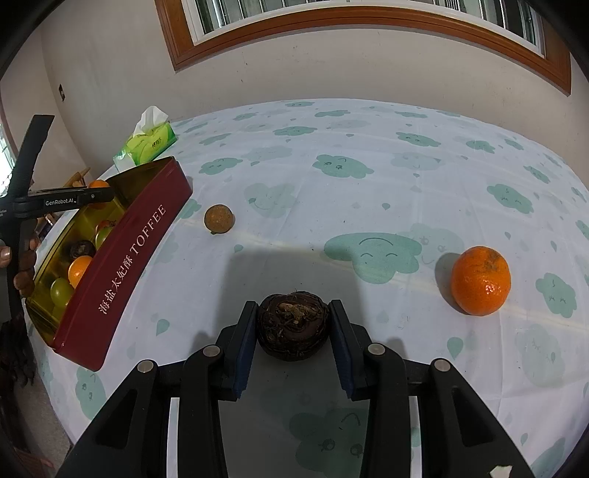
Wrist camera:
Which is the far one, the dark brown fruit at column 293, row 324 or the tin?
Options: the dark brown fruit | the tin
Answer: the tin
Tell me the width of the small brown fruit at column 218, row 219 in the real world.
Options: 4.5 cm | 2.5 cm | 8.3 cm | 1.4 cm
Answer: 2.5 cm
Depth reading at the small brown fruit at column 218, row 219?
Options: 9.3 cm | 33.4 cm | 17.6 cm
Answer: 17.6 cm
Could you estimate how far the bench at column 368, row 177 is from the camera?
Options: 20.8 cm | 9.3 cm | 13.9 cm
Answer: 20.8 cm
